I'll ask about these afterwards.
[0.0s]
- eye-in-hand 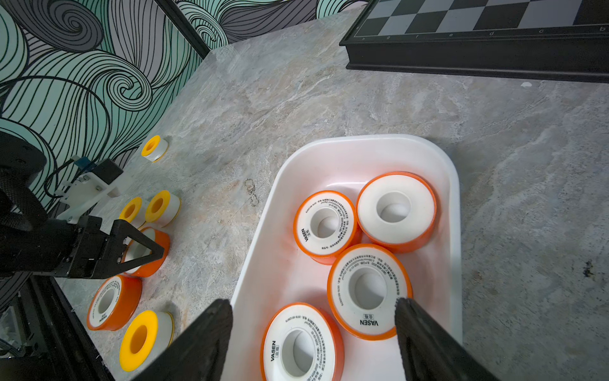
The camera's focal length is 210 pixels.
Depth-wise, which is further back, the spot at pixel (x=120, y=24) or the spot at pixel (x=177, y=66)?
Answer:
spot at pixel (x=177, y=66)
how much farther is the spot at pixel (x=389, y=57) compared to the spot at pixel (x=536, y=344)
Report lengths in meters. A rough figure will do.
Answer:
0.17
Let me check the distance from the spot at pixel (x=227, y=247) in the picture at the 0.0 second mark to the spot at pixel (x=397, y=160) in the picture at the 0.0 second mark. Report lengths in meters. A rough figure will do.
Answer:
0.24
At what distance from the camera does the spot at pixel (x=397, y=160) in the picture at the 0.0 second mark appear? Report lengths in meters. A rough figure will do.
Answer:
0.20
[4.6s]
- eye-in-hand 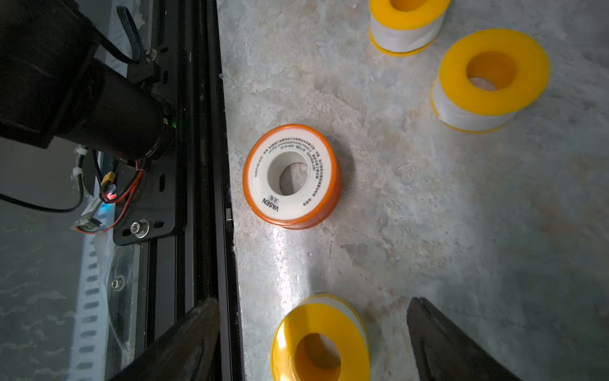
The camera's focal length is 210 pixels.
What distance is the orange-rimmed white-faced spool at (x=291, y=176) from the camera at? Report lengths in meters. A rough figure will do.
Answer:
0.18
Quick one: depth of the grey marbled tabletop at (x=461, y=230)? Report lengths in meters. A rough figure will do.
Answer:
0.14
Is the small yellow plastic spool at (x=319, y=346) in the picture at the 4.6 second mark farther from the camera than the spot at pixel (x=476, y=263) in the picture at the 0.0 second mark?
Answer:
No
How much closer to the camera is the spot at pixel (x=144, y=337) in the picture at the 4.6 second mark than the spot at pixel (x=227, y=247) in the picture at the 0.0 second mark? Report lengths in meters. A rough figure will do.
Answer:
0.12
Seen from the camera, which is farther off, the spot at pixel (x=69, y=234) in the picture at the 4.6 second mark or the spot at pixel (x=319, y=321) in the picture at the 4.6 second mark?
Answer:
spot at pixel (x=69, y=234) in the picture at the 4.6 second mark
